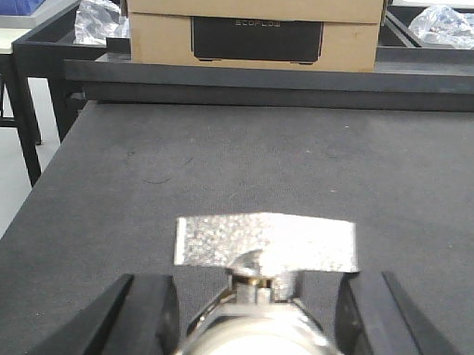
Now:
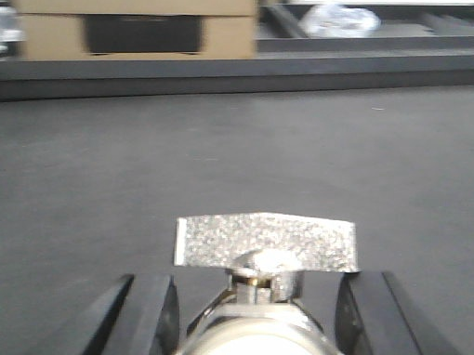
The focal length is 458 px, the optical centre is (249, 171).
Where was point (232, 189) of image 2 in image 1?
[353, 222]
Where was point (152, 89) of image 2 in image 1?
[258, 98]
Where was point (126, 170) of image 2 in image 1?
[235, 189]
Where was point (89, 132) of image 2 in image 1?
[194, 142]
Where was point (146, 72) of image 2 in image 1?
[254, 81]
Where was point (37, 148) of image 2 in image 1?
[143, 156]
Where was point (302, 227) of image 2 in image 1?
moved
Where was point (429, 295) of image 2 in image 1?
out of view
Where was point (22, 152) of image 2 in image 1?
[129, 160]
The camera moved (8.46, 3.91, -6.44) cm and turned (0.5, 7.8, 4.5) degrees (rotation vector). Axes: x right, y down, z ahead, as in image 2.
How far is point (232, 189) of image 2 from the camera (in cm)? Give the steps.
Same point in image 1: (353, 222)
Lens distortion: small
With the camera's turn undone = (353, 222) rotated by (-0.5, -7.8, -4.5) degrees = (293, 219)
Parallax in x = 293 − 232 = 61 px
Pixels from centre = 293 − 249 = 44 px
Depth = (focal length × move right − pixels from centre × move ahead) ÷ parallax = (458 × 8.46 − 44 × (-6.44)) ÷ 61 = (3874.68 − (-283.36)) ÷ 61 = 4158.04 ÷ 61 = 68.2 cm
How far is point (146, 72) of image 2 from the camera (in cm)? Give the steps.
Same point in image 1: (254, 81)
Lens distortion: small
With the camera's turn undone = (254, 81) rotated by (-0.5, -7.8, -4.5) degrees = (184, 87)
Parallax in x = 184 − 146 = 38 px
Pixels from centre = 184 − 249 = -65 px
Depth = (focal length × move right − pixels from centre × move ahead) ÷ parallax = (458 × 8.46 − (-65) × (-6.44)) ÷ 38 = (3874.68 − 418.6) ÷ 38 = 3456.08 ÷ 38 = 90.9 cm
